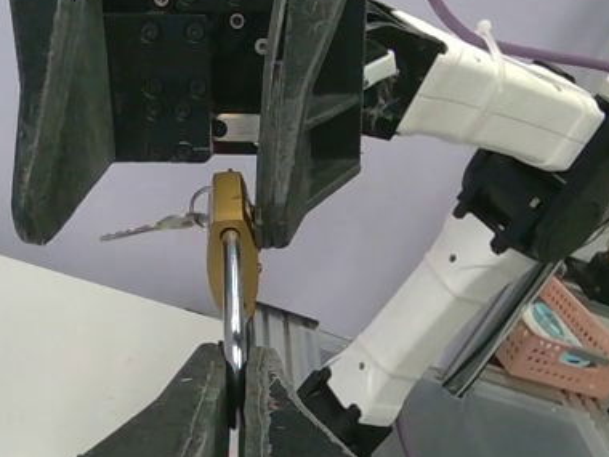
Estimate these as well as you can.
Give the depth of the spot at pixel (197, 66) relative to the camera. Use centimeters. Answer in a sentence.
The distance between the lens and the spot at pixel (197, 66) is 23.0 centimeters.
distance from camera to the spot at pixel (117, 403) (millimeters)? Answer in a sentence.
The distance from the camera to the spot at pixel (117, 403) is 691 millimeters.
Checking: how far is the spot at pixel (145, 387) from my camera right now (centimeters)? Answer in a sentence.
The range from the camera to the spot at pixel (145, 387) is 72.8 centimeters.
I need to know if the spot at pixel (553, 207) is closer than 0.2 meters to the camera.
no
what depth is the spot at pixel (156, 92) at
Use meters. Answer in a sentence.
The camera is separated from the spot at pixel (156, 92) by 0.233 meters.
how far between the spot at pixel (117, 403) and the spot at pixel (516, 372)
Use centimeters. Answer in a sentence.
Taking depth into account, the spot at pixel (117, 403) and the spot at pixel (516, 372) are 63.4 centimeters apart.
